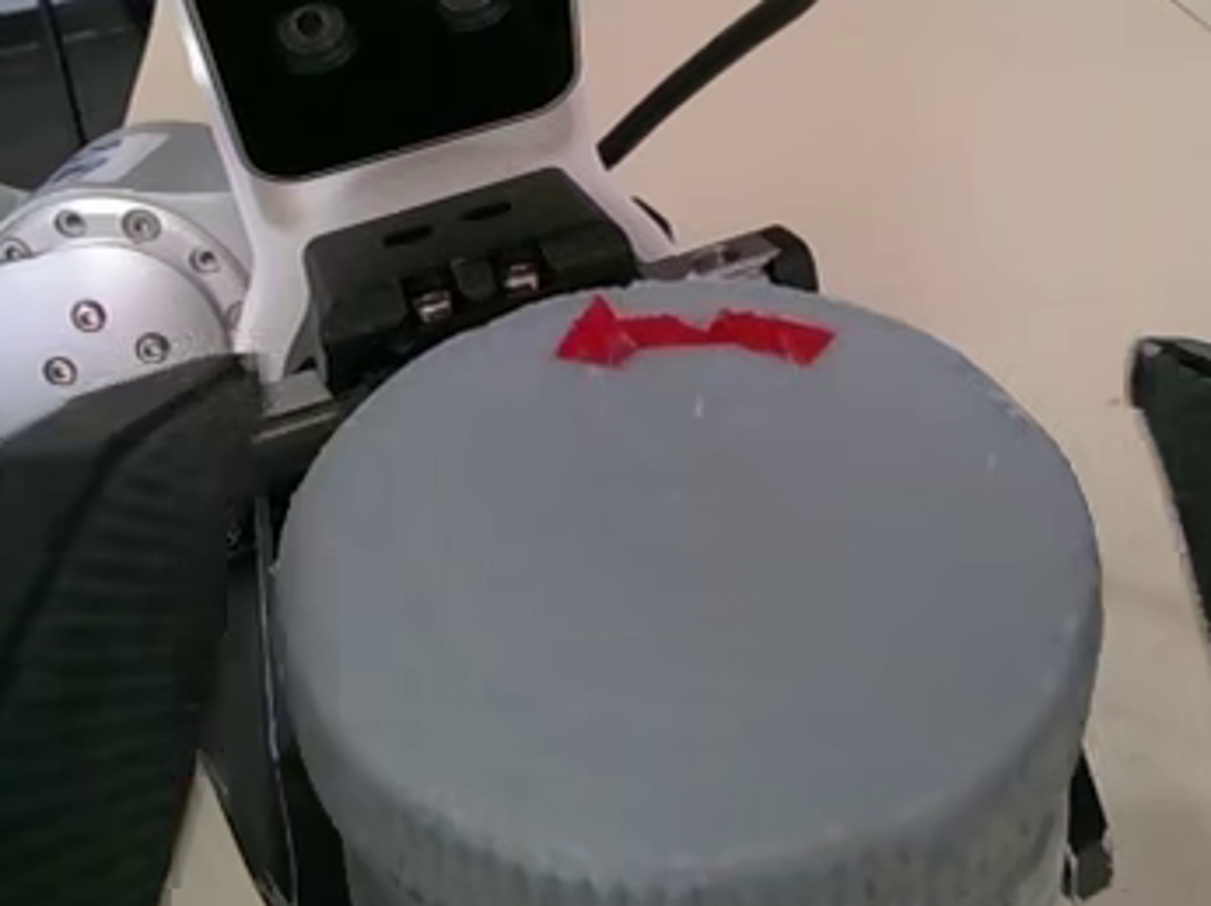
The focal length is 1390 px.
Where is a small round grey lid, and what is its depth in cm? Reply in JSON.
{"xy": [694, 648], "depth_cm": 7.6}
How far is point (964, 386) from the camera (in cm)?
9.1
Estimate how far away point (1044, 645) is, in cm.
7.5
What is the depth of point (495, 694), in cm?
7.5
